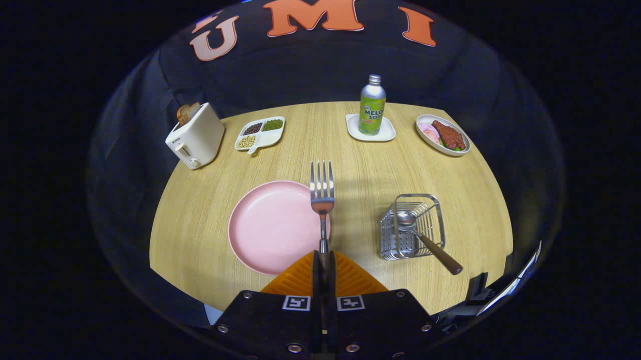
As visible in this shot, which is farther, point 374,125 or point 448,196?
point 374,125

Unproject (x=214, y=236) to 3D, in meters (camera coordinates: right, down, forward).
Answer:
(-0.257, 0.132, 0.301)

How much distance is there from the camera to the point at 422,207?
0.24m

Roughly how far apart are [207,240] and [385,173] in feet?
1.51

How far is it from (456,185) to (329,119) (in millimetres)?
446

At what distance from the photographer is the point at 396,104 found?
0.54m

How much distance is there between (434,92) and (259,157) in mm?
802

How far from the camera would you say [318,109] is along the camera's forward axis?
559 millimetres

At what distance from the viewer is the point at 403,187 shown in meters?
0.33

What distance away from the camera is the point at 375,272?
0.788ft

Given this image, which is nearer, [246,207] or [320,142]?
[246,207]

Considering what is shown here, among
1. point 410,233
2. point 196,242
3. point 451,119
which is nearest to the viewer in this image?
point 410,233

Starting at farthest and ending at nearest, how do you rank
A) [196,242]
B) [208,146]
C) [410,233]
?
[208,146] > [196,242] > [410,233]

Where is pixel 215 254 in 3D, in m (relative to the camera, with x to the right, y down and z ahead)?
(-0.244, 0.174, 0.276)

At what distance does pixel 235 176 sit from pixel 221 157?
138mm

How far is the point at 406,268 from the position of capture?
0.23 metres

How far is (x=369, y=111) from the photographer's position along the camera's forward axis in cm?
35.1

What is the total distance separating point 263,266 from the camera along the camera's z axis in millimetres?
250

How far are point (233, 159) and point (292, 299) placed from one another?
48.8 centimetres

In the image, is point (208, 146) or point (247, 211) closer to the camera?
point (247, 211)

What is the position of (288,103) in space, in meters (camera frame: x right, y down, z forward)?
(-0.169, -0.445, 0.664)

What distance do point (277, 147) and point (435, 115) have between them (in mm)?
608

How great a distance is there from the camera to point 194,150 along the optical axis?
0.37 metres
